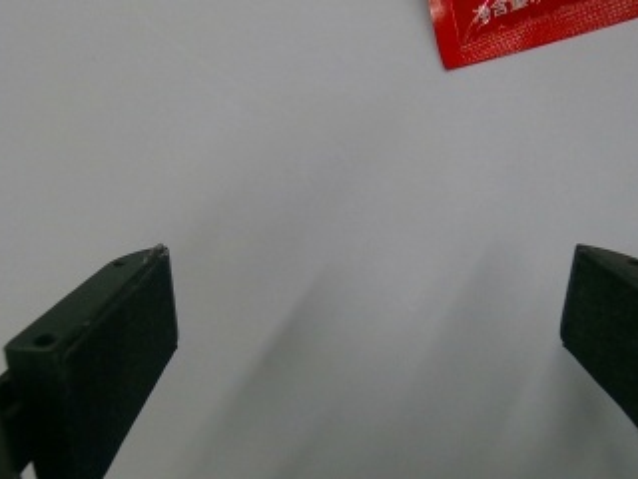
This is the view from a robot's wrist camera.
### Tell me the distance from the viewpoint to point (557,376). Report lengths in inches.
4.2

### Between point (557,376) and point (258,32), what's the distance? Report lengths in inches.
6.9

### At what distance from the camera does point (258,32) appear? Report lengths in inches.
7.6

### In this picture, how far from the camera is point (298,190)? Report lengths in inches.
6.0

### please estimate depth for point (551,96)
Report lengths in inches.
5.6

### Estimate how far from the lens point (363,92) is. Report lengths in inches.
6.4

